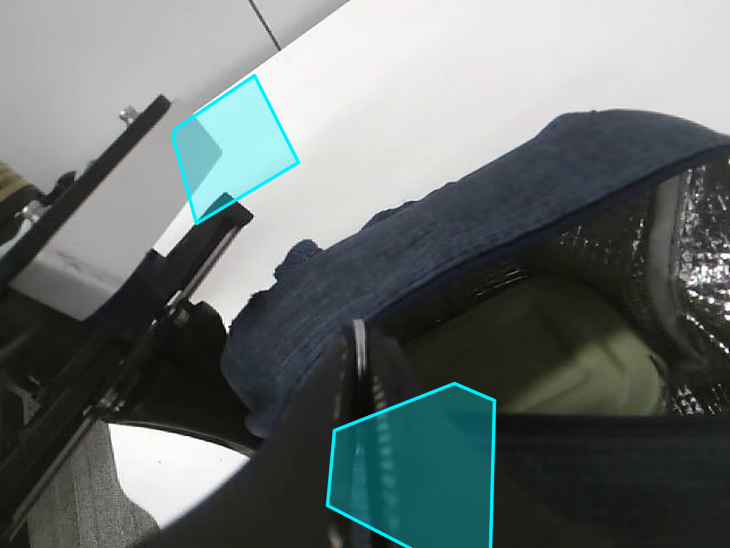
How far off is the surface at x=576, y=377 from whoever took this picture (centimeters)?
25.4 centimeters.
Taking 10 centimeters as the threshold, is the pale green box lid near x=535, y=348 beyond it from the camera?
Yep.
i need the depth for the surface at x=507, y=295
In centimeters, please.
29.9 centimeters.
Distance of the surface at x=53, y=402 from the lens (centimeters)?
19.5 centimeters.
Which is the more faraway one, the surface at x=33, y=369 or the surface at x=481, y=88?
The surface at x=481, y=88.
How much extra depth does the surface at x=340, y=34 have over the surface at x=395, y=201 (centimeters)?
19.2 centimeters.
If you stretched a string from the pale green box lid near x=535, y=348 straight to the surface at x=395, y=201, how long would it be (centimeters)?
23.0 centimeters.
